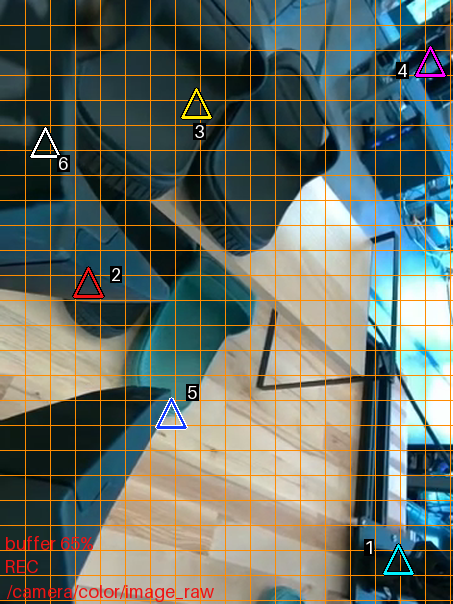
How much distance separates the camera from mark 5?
40.0 centimeters
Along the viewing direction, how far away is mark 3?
28.4 centimeters
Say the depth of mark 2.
7.2 centimeters
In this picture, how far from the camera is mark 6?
3.4 centimeters
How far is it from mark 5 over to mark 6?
38.8 centimeters
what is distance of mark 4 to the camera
289.8 centimeters
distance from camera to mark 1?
57.8 centimeters
